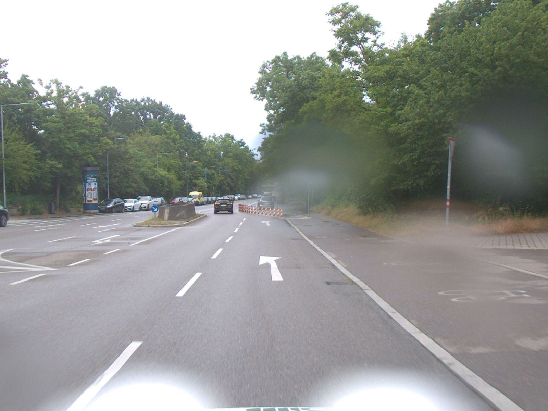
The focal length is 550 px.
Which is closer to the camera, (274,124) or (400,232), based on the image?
(400,232)

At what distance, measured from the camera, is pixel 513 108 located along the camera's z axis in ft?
69.8

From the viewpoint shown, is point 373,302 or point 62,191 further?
point 62,191

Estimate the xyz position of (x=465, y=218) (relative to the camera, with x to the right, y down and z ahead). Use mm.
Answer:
(7893, 483, 22926)

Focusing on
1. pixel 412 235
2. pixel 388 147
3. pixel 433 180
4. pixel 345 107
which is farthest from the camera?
pixel 388 147

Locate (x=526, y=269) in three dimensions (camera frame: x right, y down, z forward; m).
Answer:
(4.97, 1.20, 11.02)

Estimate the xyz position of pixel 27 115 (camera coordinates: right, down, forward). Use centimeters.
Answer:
(-2172, -750, 4814)

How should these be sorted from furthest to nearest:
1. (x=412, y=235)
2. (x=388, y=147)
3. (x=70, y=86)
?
(x=70, y=86) > (x=388, y=147) > (x=412, y=235)

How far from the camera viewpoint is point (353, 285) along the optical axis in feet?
33.4

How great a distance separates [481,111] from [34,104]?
131ft

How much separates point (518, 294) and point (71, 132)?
49.6 meters

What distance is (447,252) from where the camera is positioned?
15033mm

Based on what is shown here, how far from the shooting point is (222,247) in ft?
61.7

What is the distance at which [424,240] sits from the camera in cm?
1936

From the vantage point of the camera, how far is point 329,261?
14.3m

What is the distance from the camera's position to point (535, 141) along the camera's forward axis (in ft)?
69.7

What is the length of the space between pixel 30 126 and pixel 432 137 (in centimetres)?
3968

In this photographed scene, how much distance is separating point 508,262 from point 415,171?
14934 mm

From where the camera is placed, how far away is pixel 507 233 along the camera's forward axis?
2002 centimetres

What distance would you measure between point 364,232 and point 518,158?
7014 millimetres

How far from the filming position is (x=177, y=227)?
1203 inches

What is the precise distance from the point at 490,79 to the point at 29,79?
42794mm
